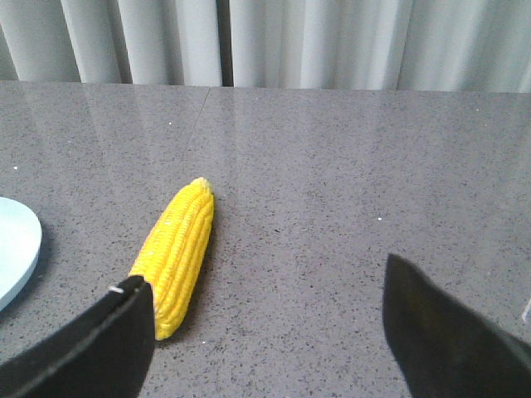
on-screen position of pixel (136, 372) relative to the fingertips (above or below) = below
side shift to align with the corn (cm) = left: 7.4
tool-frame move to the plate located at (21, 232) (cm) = left: 22.8, then down: 10.0, then forward: 24.2
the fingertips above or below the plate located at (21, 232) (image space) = below
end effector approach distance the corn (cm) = 16.8
